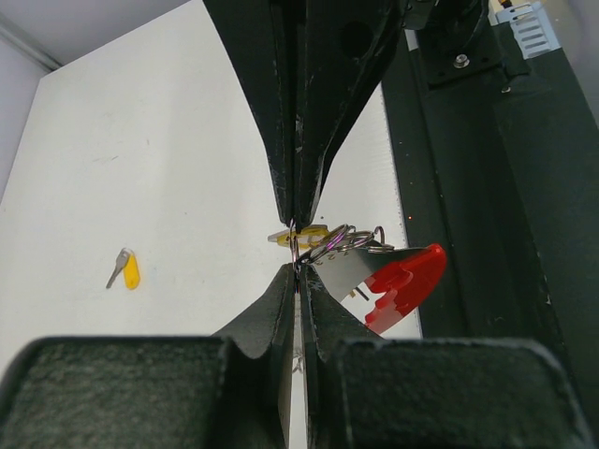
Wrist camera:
Of the two, the spot at pixel (9, 119) and the spot at pixel (504, 254), which one is farther back?

spot at pixel (9, 119)

Which one's nearer, the spot at pixel (431, 201) or the spot at pixel (468, 307)?

spot at pixel (468, 307)

delta depth the spot at pixel (42, 301) vs the spot at pixel (132, 310)? [cm] Digits only.

7.4

